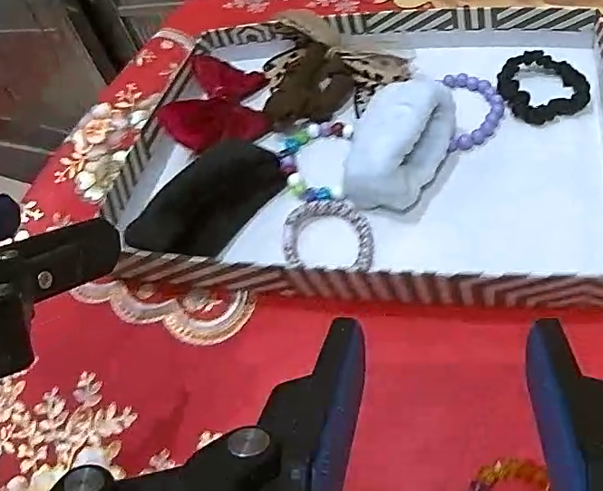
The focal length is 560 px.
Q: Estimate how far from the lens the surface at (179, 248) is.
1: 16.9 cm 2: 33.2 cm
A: 2
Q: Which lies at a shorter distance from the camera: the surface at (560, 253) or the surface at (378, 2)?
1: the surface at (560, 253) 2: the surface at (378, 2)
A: 1
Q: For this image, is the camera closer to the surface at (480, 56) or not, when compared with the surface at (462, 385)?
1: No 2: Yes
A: 1
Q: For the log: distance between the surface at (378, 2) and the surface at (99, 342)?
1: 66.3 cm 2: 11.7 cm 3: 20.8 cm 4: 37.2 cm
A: 4
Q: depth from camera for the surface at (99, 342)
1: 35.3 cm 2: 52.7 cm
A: 1
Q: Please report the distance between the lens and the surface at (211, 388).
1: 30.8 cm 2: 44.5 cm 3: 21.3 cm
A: 1
